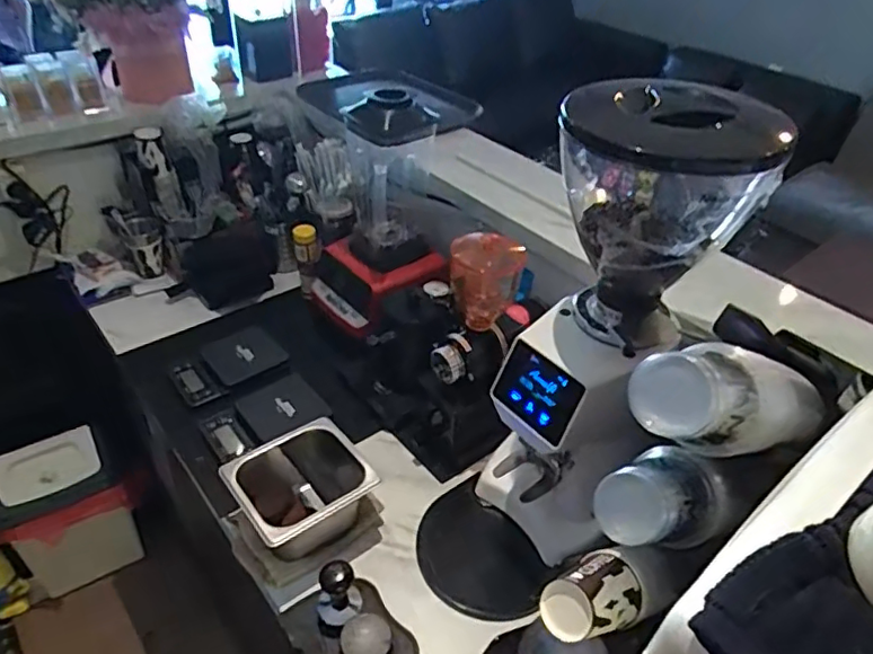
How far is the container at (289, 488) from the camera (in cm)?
91.2
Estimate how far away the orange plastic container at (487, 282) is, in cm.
93.2
